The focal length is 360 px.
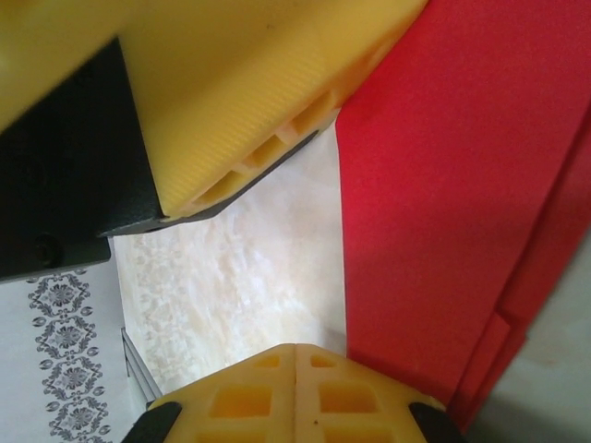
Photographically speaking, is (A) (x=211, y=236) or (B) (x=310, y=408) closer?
(B) (x=310, y=408)

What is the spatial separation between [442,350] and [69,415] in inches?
22.99

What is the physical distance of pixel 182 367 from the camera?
0.768ft

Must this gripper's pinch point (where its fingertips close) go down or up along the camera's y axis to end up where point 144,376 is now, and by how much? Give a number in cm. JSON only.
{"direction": "down", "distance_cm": 12.3}

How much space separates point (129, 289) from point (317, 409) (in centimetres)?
37.3

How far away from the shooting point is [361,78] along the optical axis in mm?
69

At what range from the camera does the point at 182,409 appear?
6.1 cm

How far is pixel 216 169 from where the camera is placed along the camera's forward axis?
0.063 metres

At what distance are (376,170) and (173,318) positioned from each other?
204 millimetres

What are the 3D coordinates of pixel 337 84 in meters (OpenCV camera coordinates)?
(0.007, -0.025, 0.063)

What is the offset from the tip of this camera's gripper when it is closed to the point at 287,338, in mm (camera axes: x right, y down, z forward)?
(-3, 0, 19)

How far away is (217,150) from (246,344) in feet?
0.323

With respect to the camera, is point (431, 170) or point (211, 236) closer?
point (431, 170)

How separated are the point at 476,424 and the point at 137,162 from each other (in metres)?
0.075

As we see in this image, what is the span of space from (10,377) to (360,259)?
55.9cm

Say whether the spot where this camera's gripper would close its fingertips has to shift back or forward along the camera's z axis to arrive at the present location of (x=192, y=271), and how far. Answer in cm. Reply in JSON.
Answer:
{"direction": "forward", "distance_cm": 9.4}

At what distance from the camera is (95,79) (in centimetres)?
6.4

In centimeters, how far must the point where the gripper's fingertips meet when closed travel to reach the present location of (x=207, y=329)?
9.8

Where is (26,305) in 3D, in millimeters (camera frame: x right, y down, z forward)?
(-344, 102, 458)

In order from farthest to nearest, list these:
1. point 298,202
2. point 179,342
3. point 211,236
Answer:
point 179,342, point 211,236, point 298,202

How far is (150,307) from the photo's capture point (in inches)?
11.84

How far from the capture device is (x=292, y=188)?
10.0cm

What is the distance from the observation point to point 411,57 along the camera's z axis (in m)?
0.062

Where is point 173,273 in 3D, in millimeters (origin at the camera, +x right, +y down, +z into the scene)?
(-75, 30, 223)

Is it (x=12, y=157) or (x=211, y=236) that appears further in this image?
(x=211, y=236)

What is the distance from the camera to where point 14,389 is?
17.89 inches

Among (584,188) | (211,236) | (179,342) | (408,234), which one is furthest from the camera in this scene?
(179,342)
